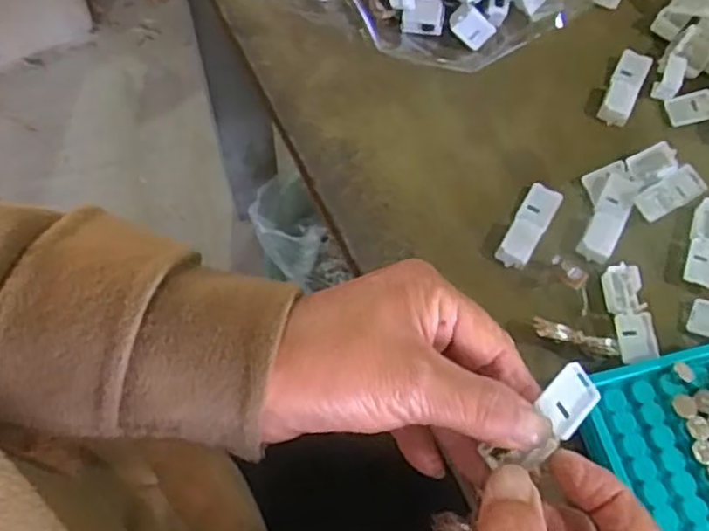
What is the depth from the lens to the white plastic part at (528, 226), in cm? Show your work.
Edge pixels: (549, 188), (505, 267)
True span across the view ≈ 5.1 cm
Span in pixels = √((549 - 505)² + (267 - 188)²) = 90 px
Focal length ≈ 690 px
Depth = focal length × true span / span in pixels = 690 × 5.1 / 90 = 39.1 cm
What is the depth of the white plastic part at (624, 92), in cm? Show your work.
Edge pixels: (638, 53), (608, 125)
True span across the view ≈ 4.9 cm
Span in pixels = √((638 - 608)² + (125 - 53)²) = 78 px
Depth = focal length × true span / span in pixels = 690 × 4.9 / 78 = 43.3 cm
